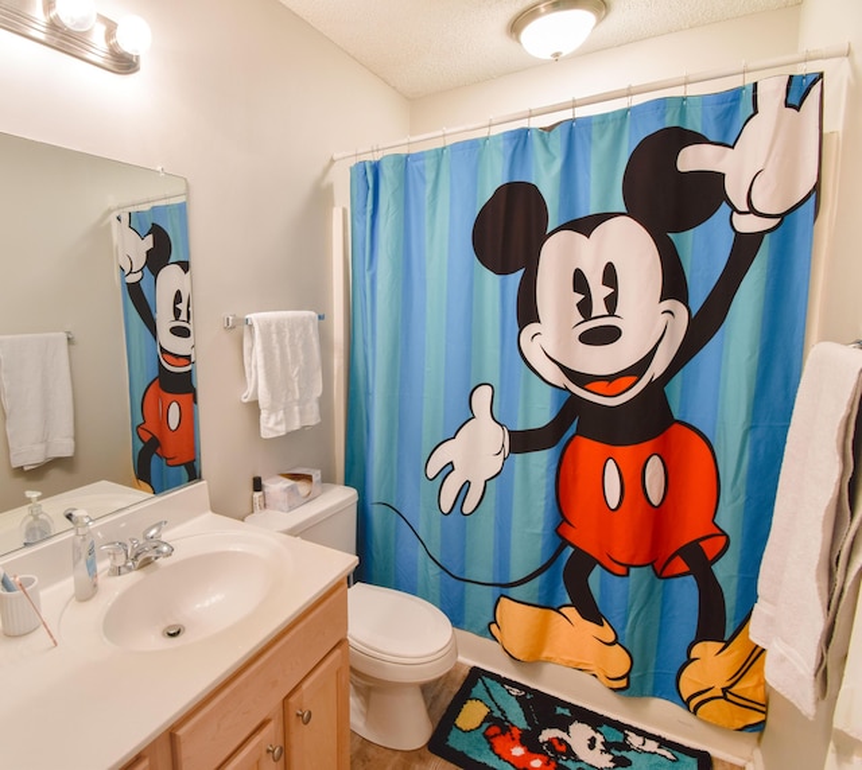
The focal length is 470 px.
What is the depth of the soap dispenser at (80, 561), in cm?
106.2
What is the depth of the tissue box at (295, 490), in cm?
174.7
